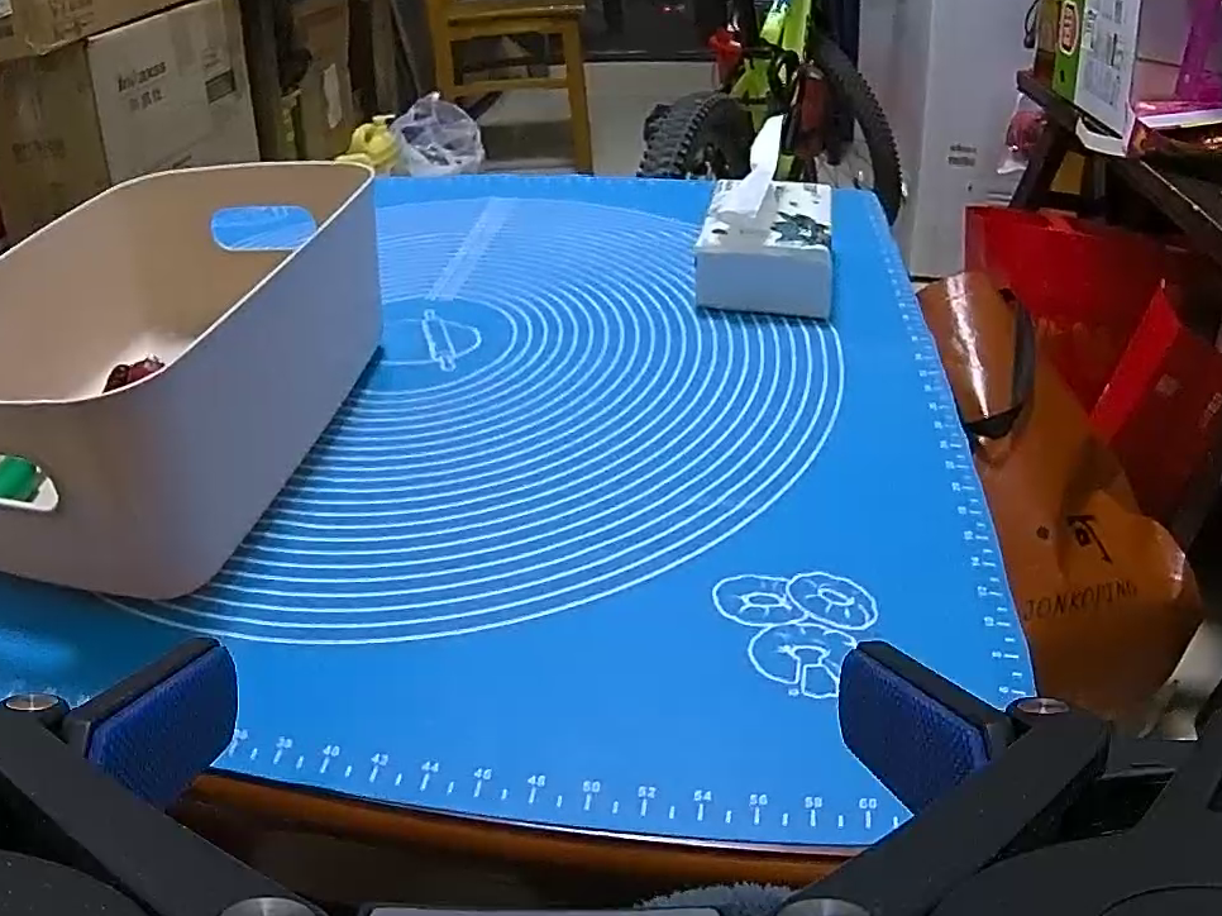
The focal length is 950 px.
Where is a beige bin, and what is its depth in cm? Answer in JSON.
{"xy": [153, 477], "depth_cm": 36.7}
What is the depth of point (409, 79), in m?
2.28
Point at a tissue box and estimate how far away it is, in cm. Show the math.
Location: (772, 259)
Edge pixels: (696, 251), (830, 251)
Size in pixels = 830 − 696 = 134 px
Actual size ≈ 8.9 cm
Distance = focal length × actual size / size in pixels = 950 × 8.9 / 134 = 63.1 cm
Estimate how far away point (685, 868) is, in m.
0.30
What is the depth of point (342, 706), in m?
0.36
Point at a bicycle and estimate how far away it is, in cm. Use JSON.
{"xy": [779, 60], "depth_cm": 122.8}
